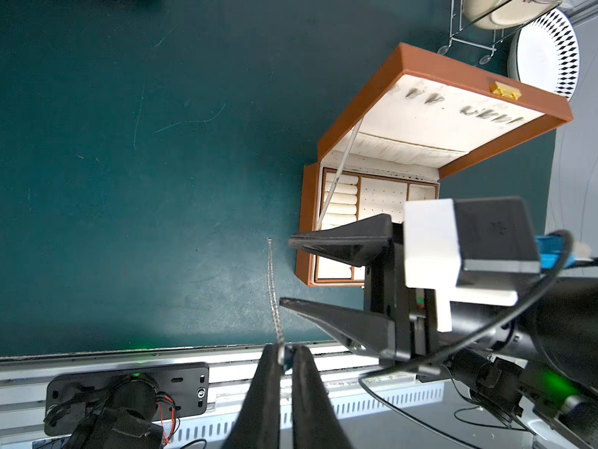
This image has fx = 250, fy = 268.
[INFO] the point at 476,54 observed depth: 20.7 inches
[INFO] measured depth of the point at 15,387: 12.1 inches
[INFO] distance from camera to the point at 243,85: 14.7 inches
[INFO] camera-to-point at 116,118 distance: 12.7 inches
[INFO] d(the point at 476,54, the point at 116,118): 26.5 inches
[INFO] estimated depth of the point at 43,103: 11.6 inches
